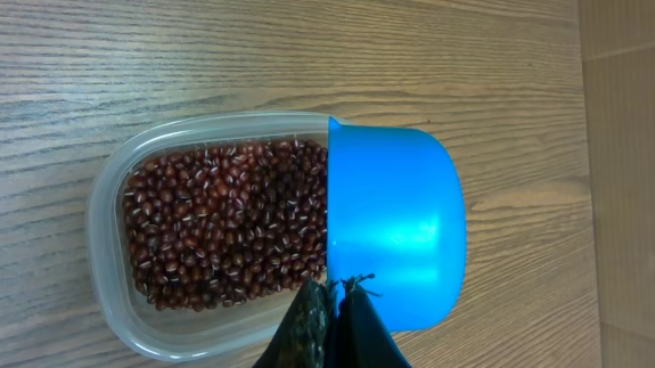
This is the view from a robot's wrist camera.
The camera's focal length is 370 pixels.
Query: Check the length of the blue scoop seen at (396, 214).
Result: 6.8 centimeters.
